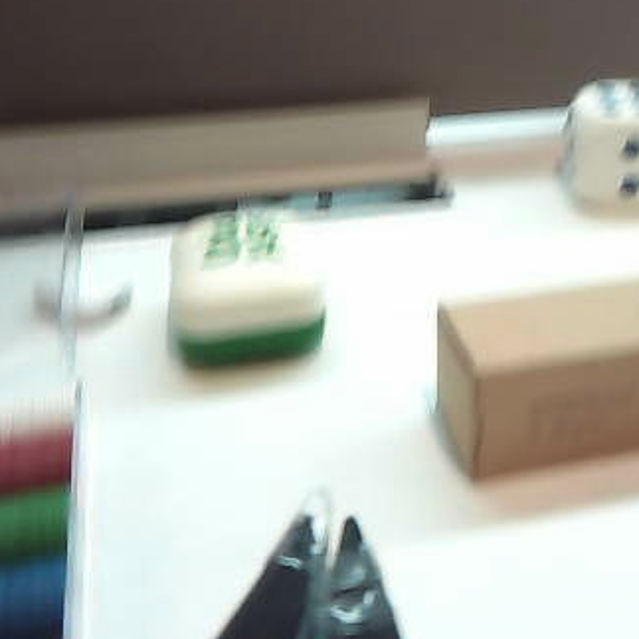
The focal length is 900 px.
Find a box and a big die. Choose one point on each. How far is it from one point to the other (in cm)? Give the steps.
Box: at (584, 370), depth ~ 42.3 cm
Big die: at (624, 157), depth ~ 68.3 cm
Difference in the image plane ~ 13.8 cm
Depth difference = 68.3 - 42.3 = 26.0 cm
Distance = sqrt(difference in the image plane**2 + depth difference**2) = sqrt(13.8**2 + 26.0**2) = 29.4 cm
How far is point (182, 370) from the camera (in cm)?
52.0
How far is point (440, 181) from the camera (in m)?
0.758
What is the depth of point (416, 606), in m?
0.372
